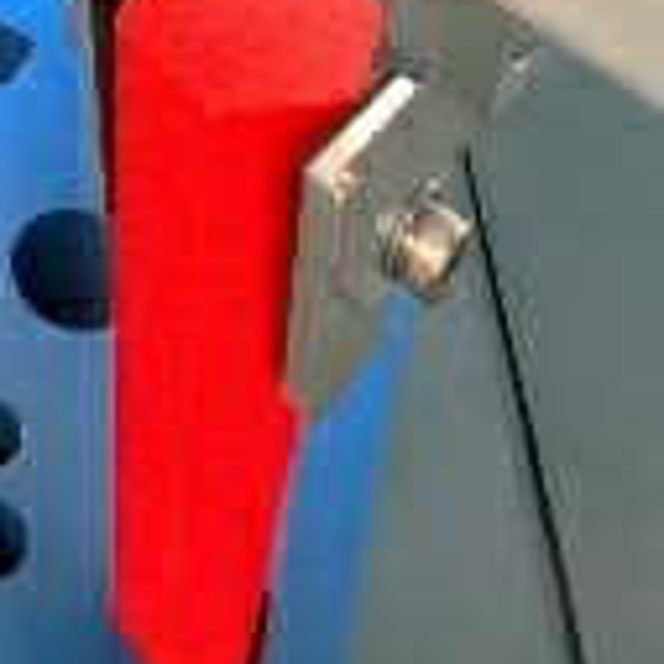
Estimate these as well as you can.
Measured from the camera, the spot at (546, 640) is 0.311 metres away.
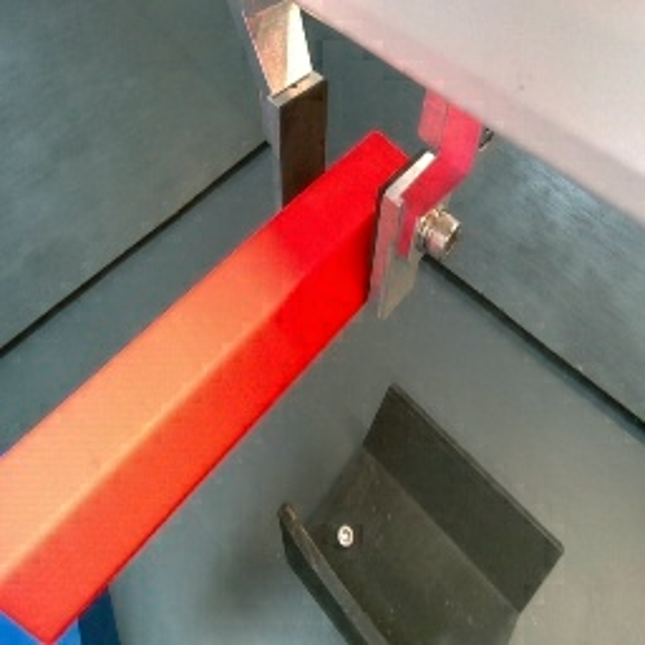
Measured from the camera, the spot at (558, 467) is 0.278 metres away.
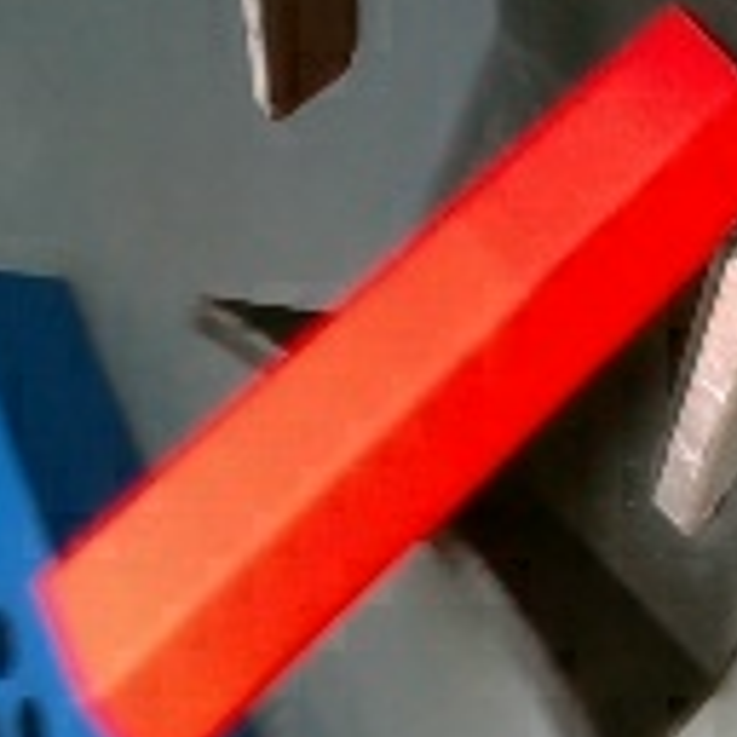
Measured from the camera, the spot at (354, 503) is 0.164 metres away.
